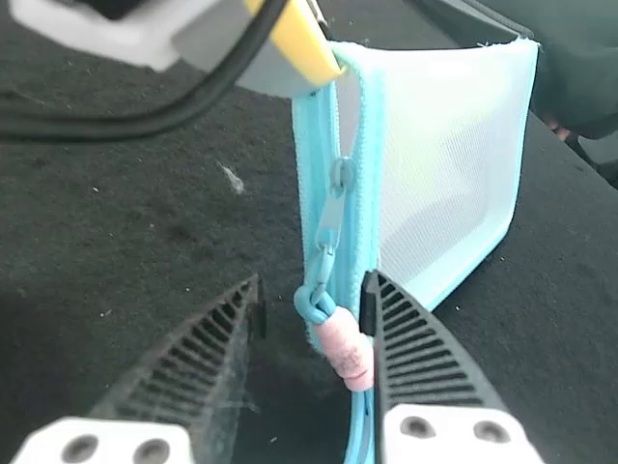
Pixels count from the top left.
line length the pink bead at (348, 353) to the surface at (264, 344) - 7 cm
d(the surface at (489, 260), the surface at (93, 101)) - 26 cm
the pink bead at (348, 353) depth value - 15 cm
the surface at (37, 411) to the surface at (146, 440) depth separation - 9 cm
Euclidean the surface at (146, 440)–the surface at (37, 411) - 12 cm
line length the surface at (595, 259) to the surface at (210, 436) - 32 cm
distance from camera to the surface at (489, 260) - 28 cm
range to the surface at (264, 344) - 20 cm
